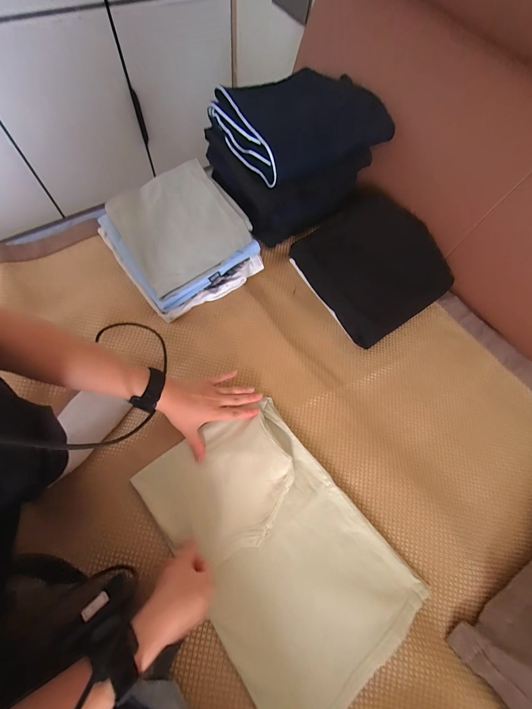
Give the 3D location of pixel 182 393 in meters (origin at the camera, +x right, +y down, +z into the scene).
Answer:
(-0.126, 0.059, 0.430)

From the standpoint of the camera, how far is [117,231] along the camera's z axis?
571mm

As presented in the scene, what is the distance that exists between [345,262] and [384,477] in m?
0.41

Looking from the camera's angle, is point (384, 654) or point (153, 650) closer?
point (153, 650)

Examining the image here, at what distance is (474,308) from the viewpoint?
0.61m

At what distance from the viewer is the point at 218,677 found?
1.176 feet

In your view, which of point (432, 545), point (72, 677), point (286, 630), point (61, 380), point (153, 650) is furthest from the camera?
point (432, 545)

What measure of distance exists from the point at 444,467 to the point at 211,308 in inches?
19.91

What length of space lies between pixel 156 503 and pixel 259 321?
1.137ft

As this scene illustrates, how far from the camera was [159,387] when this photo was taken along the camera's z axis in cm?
40.0

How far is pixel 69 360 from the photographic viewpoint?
338 millimetres

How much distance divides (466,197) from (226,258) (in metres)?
0.72

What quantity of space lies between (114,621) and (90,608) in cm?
3.4

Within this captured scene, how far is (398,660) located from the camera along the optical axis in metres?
0.36

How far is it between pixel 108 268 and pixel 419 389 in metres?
0.66

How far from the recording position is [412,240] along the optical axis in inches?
21.59

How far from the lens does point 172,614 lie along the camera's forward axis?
0.30 m

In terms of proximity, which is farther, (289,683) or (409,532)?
(409,532)

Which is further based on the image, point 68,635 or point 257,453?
point 257,453

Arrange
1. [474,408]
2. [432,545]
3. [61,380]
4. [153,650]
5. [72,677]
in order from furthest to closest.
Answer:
[474,408], [432,545], [61,380], [153,650], [72,677]

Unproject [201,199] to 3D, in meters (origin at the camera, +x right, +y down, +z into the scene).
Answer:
(-0.129, -0.311, 0.569)

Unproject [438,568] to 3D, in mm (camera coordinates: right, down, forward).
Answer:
(252, 313, 415)

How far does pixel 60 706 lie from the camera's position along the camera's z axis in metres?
0.23
